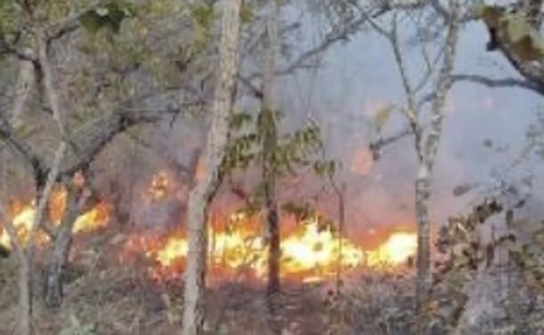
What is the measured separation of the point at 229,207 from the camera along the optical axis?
14696 millimetres

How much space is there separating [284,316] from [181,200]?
13.3ft

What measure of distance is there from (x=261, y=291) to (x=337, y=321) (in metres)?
2.85

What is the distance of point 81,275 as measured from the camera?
38.0ft

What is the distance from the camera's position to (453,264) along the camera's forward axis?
7.38 meters

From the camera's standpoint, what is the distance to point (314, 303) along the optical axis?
10.9 metres

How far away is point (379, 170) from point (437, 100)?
10.3 metres

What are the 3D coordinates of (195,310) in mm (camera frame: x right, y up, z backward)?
(-347, -648, -4461)

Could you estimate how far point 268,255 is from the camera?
448 inches

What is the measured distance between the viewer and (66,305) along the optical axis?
942 cm

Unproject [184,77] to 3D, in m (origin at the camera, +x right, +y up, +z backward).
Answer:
(-0.86, 0.89, -9.75)

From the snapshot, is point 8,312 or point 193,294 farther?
point 8,312

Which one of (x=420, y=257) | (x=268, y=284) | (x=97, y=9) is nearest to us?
(x=97, y=9)

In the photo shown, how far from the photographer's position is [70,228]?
10.0 meters

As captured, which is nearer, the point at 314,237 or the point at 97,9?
the point at 97,9

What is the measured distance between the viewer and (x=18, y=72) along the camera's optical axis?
460 inches

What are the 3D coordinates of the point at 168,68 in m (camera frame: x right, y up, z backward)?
(-0.99, 0.95, -9.45)

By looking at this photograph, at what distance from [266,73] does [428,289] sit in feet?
12.9

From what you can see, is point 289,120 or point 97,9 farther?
point 289,120

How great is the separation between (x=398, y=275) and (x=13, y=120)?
5.03 metres

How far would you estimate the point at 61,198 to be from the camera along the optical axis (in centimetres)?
1309

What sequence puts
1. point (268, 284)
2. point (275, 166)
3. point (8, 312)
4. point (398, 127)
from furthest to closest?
point (398, 127)
point (268, 284)
point (8, 312)
point (275, 166)

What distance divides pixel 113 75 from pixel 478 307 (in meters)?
4.13
